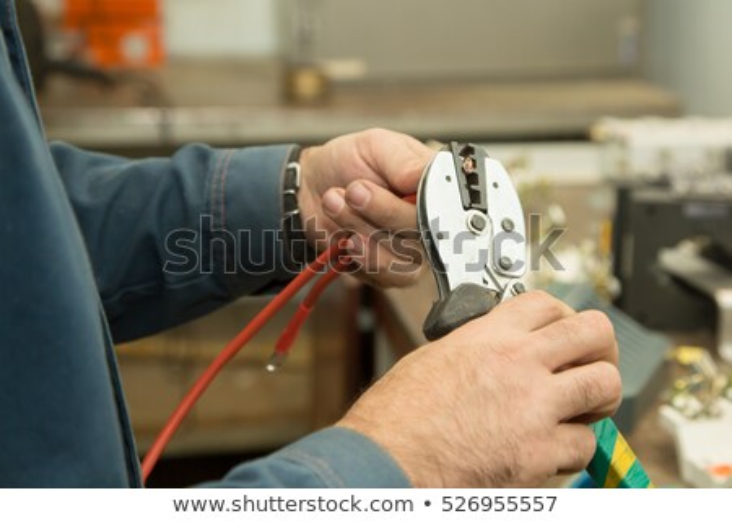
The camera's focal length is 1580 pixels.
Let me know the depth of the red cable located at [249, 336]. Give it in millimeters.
Approximately 1104 millimeters.
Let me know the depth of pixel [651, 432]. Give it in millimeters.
Approximately 1158 millimeters.
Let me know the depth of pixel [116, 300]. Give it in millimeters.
Approximately 1090 millimeters.
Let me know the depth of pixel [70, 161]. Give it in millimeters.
Approximately 1114 millimeters.
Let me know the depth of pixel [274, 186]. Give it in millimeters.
Approximately 1094 millimeters.
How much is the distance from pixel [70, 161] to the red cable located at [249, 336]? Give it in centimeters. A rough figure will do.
About 18 centimeters, straight-line.
